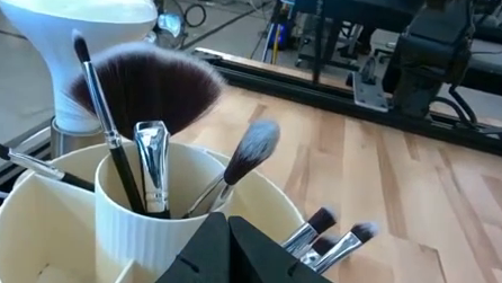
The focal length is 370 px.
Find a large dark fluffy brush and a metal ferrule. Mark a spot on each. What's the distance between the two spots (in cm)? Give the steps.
Large dark fluffy brush: at (163, 86), depth ~ 17.8 cm
Metal ferrule: at (151, 140), depth ~ 17.6 cm
Offset across the image ~ 2.7 cm
Depth offset = 17.8 - 17.6 = 0.2 cm
Distance = sqrt(offset across the image**2 + depth offset**2) = sqrt(2.7**2 + 0.2**2) = 2.7 cm
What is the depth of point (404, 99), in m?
0.54
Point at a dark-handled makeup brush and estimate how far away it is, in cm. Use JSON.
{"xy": [258, 142], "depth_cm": 12.3}
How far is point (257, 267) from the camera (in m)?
0.07
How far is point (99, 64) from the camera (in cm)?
16.4
